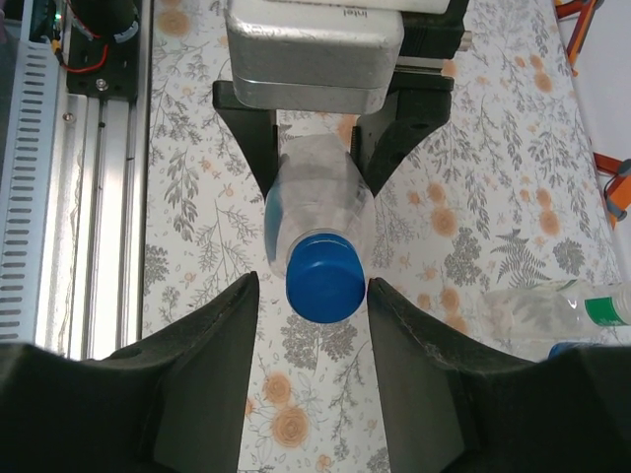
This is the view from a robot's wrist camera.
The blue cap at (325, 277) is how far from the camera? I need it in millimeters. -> 140 millimeters.
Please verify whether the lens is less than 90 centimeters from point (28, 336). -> Yes.
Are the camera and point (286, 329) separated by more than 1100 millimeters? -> No.
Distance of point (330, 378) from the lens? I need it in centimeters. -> 43.5 centimeters.
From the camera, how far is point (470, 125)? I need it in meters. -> 0.597 meters.
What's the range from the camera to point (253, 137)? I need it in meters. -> 0.172 meters.
